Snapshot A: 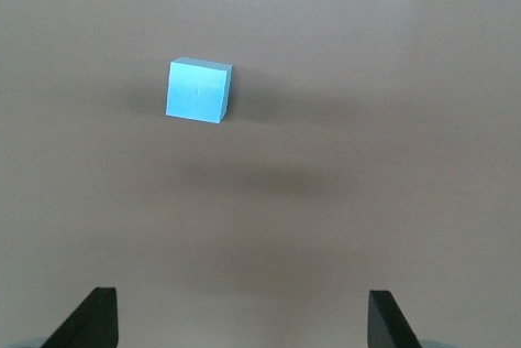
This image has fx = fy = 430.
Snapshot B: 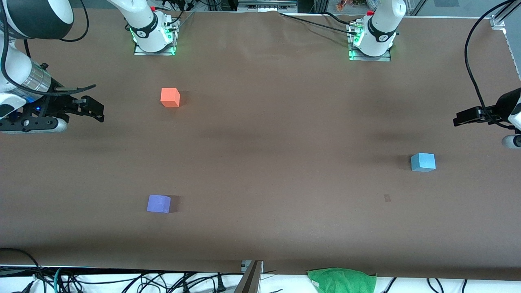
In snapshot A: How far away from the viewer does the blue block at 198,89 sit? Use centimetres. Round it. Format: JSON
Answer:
{"estimate_cm": 47}
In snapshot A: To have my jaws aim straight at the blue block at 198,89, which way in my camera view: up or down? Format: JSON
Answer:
{"estimate": "up"}
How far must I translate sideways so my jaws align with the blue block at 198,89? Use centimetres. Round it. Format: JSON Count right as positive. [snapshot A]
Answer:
{"right_cm": -7}
